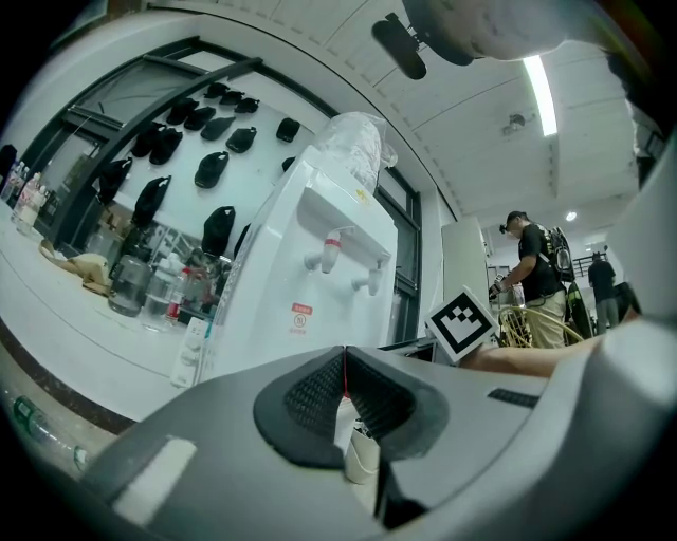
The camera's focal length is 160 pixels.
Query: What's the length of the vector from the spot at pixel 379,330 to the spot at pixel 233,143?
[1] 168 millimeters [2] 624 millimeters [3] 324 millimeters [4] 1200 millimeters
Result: [4]
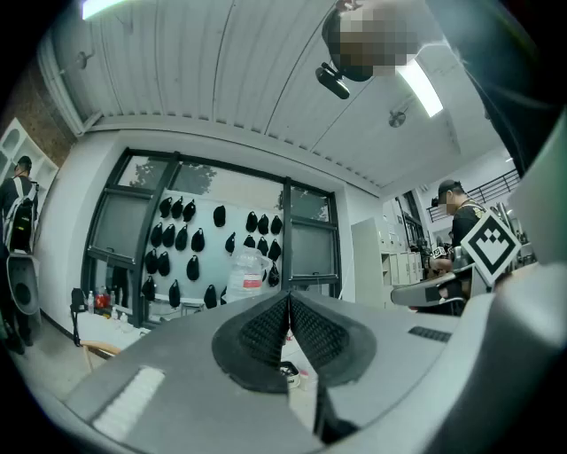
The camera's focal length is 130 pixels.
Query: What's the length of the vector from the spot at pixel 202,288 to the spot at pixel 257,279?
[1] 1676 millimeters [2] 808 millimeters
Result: [2]
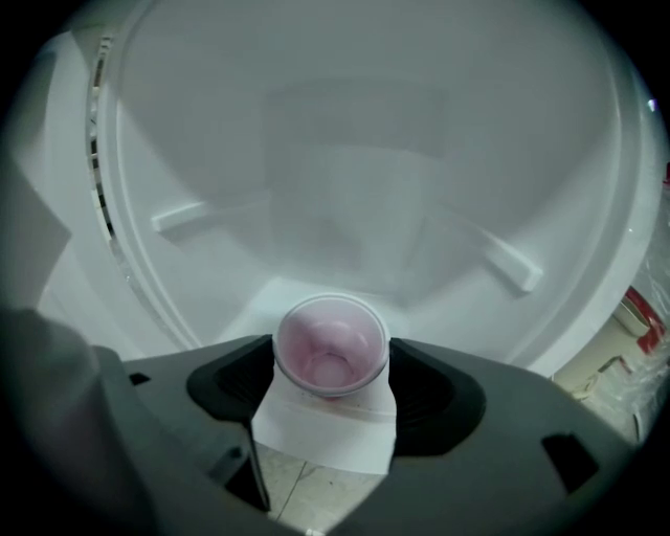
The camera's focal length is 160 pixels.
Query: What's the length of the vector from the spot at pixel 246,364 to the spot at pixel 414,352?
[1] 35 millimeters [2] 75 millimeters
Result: [2]
